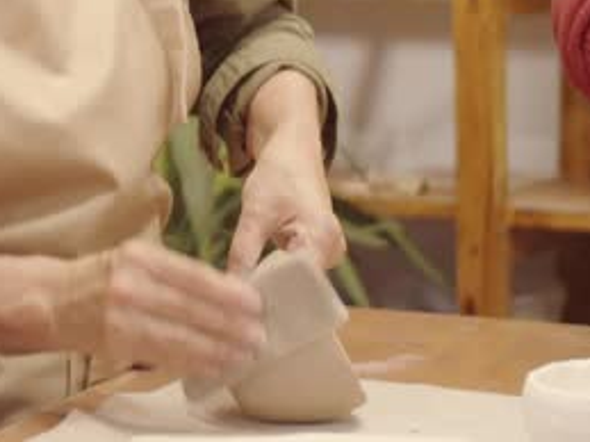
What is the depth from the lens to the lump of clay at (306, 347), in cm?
138.9
